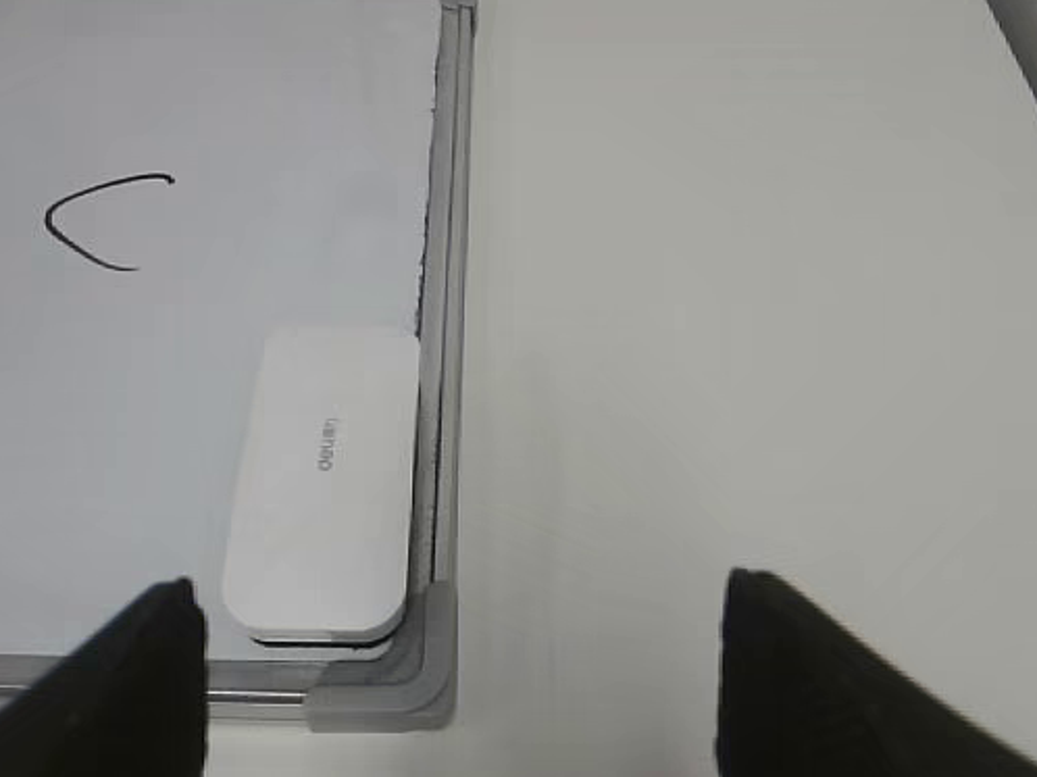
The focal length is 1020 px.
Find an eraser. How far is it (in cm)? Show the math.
Pixel: (325, 482)
Opposite edges: (238, 477), (410, 490)
Apparent span = √((410 − 238)² + (490 − 477)²) = 172 px
Real span ≈ 6.1 cm
Depth = focal length × real span ÷ apparent span = 1020 × 6.1 ÷ 172 = 36.2 cm
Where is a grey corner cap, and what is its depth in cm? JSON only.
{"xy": [390, 682], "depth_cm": 32.9}
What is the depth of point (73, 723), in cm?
8.6
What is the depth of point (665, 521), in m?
0.378
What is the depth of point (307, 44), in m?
0.563
